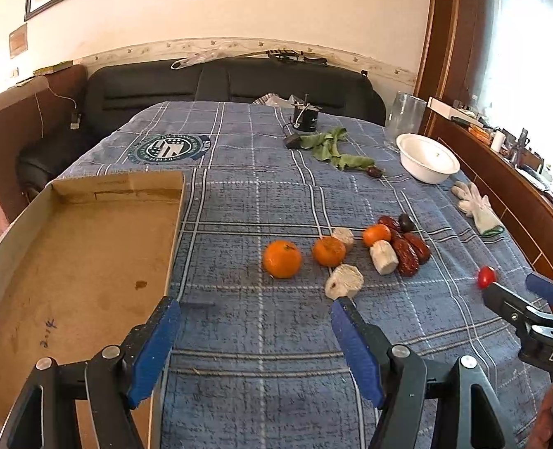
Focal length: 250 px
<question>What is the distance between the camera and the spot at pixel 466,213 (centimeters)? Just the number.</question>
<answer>39.5</answer>
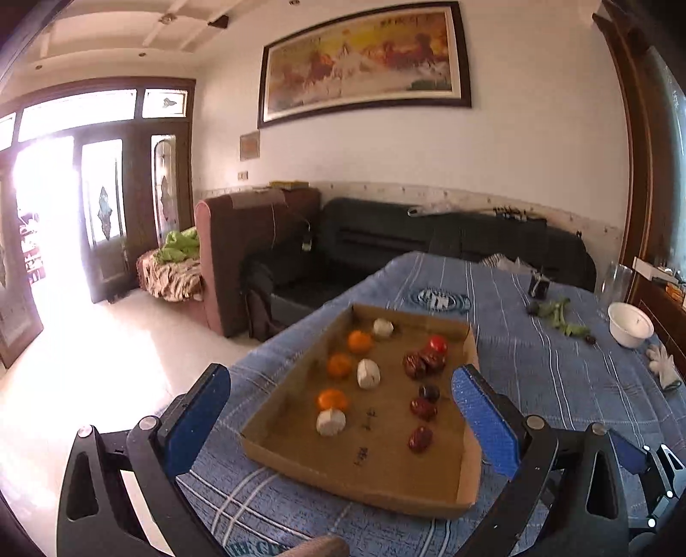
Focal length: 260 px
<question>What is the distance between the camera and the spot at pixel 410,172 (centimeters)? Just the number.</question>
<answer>166.2</answer>
